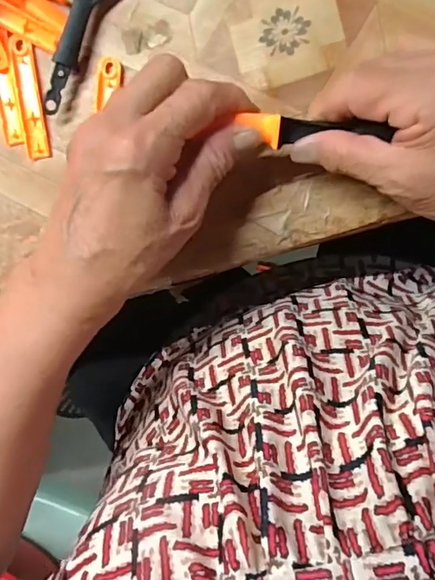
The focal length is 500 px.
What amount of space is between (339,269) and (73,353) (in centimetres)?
23.5

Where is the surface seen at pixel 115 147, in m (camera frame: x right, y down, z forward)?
(-0.045, -0.064, 0.218)

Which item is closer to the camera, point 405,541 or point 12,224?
point 405,541

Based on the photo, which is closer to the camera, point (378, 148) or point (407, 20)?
point (378, 148)

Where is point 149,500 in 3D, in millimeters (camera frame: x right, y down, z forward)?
(-31, 94, 227)

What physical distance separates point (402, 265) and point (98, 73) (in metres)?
0.275

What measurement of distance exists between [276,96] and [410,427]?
19.5cm

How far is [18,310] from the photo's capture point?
252 millimetres

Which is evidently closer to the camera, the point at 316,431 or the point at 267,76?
the point at 316,431

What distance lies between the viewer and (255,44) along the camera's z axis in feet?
0.947

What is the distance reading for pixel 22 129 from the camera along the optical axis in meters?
0.310

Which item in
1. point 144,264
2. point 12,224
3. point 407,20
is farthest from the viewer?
point 12,224

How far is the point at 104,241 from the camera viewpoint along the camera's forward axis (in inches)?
9.02

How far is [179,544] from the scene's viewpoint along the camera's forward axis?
200 mm

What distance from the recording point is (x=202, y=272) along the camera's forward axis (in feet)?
1.025

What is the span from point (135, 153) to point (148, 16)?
13.4 centimetres

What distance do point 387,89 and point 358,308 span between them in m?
0.149

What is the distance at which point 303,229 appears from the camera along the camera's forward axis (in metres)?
0.298

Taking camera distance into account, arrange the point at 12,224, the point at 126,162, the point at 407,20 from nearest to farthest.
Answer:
1. the point at 126,162
2. the point at 407,20
3. the point at 12,224

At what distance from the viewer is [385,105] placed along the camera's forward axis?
0.223m

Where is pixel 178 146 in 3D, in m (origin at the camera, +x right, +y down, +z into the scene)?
(-0.018, -0.068, 0.229)

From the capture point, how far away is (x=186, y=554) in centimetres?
19.4

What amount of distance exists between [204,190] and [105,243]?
0.056 meters
